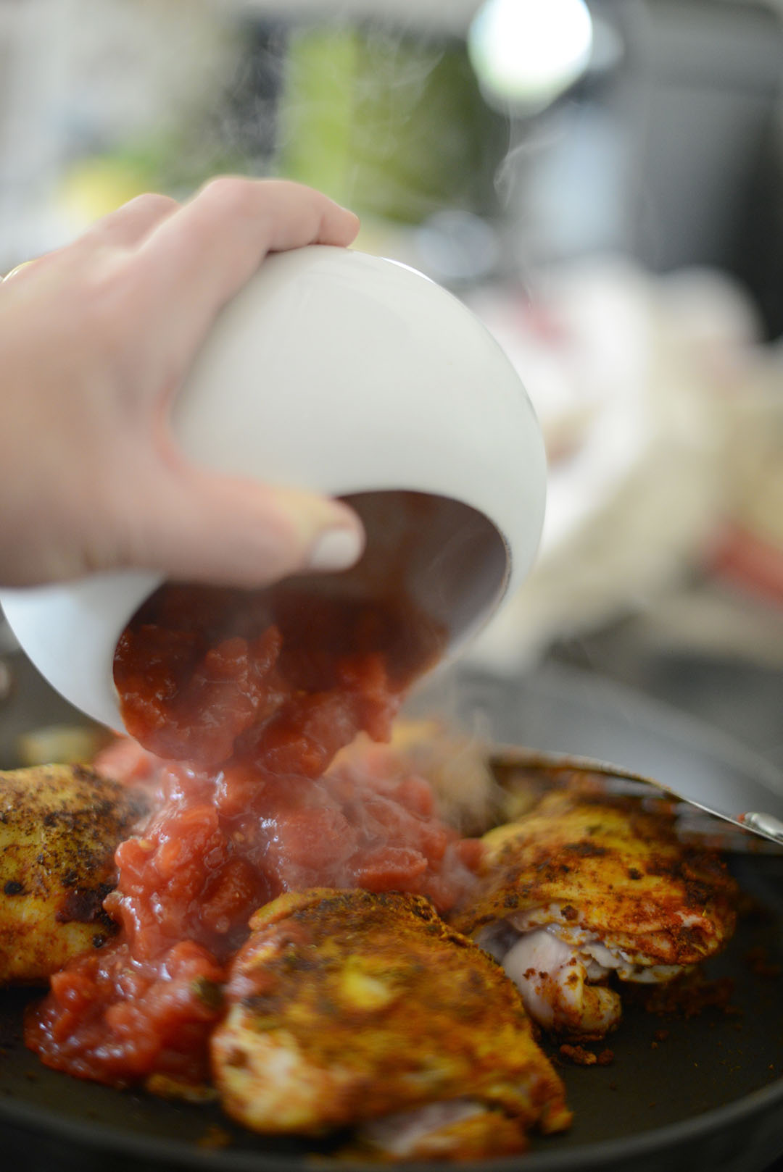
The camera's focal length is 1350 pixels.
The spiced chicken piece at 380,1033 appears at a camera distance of 35.0 cm.
